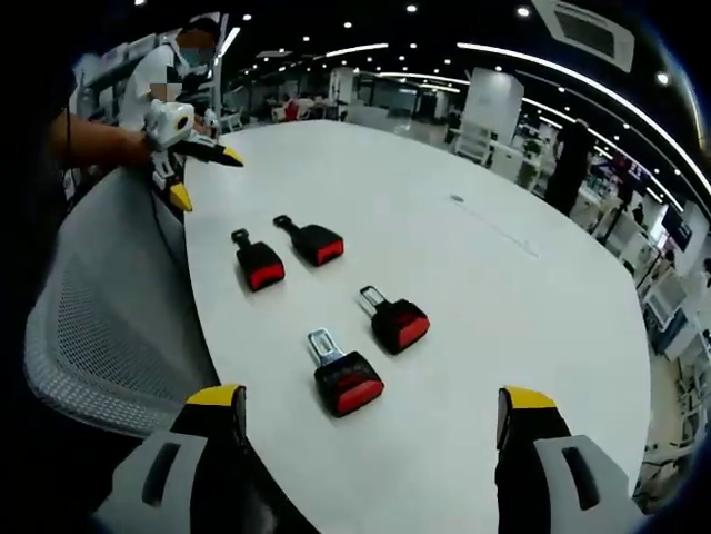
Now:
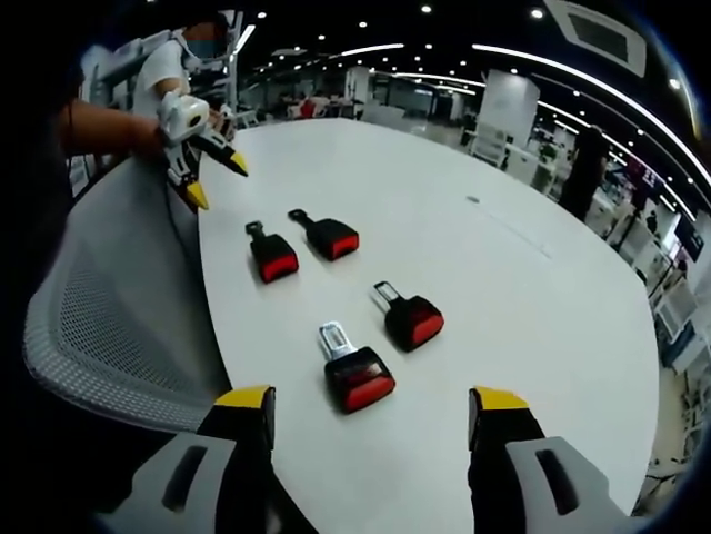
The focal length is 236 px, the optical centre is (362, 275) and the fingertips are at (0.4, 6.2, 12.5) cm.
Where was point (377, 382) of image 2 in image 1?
[366, 385]
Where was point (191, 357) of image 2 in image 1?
[184, 367]
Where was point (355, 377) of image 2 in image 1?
[345, 381]
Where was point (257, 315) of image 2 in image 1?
[246, 323]
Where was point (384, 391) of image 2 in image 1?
[374, 393]
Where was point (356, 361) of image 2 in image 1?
[344, 365]
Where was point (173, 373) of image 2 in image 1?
[169, 383]
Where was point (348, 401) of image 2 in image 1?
[339, 404]
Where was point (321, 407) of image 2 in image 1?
[313, 411]
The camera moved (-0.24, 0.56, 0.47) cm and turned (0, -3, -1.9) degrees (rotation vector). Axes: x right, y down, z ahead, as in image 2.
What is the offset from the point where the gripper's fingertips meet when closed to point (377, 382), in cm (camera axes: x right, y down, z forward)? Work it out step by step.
Match in image 1: (366, 385)
Lens distortion: small
With the camera's turn undone = (366, 385) rotated by (0, 3, 1.9) degrees = (375, 385)
Parallax in y = 385 - 382 = 3 px, too small to triangulate
Estimated depth ≈ 18.5 cm
Right of the camera ≈ 1.2 cm
Down from the camera ≈ 9.0 cm
Offset = (right, down, depth) - fingertips = (1.2, 9.0, 18.5) - (0.4, 6.2, 12.5) = (0.8, 2.8, 6.0) cm
Between the fingers? no
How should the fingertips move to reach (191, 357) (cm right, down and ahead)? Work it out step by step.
Match in image 1: (184, 367)
Lens distortion: too large to triangulate
Estimated depth ≈ 19.0 cm
Right of the camera ≈ -18.0 cm
Down from the camera ≈ 8.7 cm
Offset = (right, down, depth) - fingertips = (-18.0, 8.7, 19.0) - (0.4, 6.2, 12.5) = (-18.4, 2.5, 6.5) cm
Between the fingers? no
